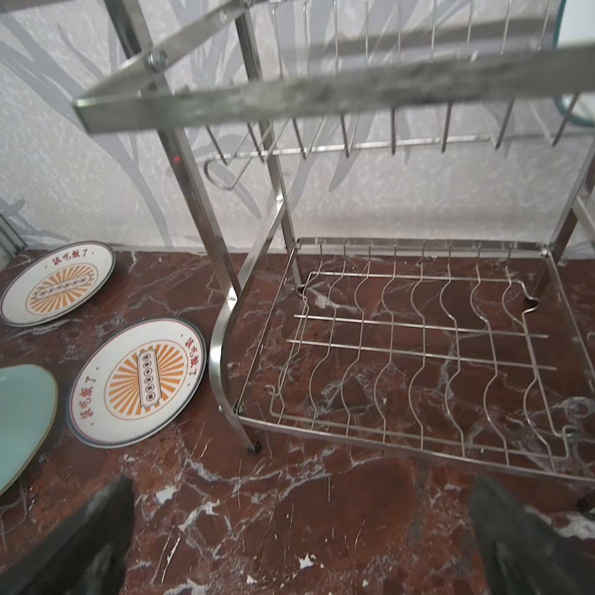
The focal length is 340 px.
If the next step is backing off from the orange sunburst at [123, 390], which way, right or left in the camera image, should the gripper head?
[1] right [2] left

1

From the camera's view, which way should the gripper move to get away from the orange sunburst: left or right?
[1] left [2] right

2

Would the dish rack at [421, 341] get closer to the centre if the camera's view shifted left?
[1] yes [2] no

2

